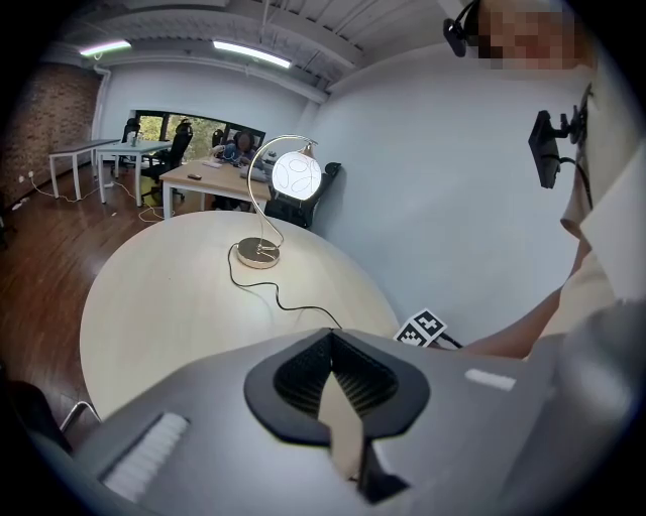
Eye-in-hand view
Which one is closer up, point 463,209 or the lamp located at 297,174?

the lamp located at 297,174

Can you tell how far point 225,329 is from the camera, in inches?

11.0 inches

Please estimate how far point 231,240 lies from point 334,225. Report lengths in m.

1.171 metres

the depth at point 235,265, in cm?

43.4 centimetres

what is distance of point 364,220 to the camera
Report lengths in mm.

1216 millimetres

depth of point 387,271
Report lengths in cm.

100.0 centimetres

